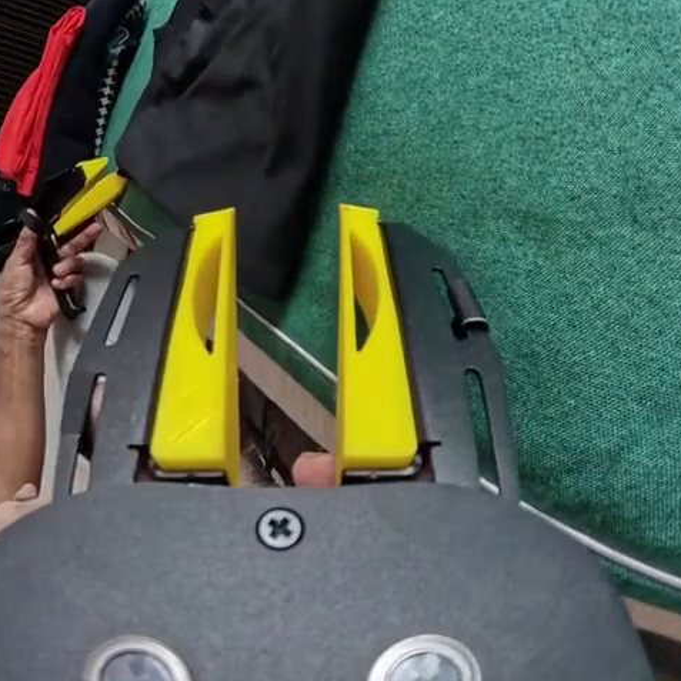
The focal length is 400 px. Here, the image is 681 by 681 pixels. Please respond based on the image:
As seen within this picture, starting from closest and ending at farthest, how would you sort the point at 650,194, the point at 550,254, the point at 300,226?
the point at 650,194 < the point at 550,254 < the point at 300,226

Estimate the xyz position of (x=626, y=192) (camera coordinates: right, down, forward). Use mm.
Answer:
(89, -38, 101)

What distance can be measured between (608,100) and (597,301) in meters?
0.07

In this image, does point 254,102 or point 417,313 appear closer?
point 417,313

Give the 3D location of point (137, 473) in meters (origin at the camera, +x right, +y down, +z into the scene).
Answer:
(-0.033, 0.024, 0.063)

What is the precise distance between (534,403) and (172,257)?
0.12m

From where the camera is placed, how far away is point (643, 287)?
0.327ft

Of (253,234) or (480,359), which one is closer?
(480,359)

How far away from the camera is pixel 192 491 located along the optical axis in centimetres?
5.5

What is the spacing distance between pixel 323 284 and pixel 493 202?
93 mm

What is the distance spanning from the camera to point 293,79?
179 mm

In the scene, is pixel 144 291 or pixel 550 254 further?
pixel 550 254

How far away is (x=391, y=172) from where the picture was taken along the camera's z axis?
6.64 inches

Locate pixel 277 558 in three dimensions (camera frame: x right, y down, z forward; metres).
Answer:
(-0.007, 0.029, 0.051)

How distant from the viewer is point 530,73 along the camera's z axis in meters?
0.12

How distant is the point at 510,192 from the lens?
13.0 centimetres

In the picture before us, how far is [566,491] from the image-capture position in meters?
0.11

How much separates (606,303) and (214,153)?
0.812 feet

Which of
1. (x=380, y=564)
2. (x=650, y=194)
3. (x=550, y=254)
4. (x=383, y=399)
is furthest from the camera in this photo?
(x=550, y=254)

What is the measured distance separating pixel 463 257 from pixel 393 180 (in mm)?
52

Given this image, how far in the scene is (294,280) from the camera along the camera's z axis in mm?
214

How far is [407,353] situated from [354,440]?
0.070 feet

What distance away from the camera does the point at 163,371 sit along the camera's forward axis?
7.4 cm
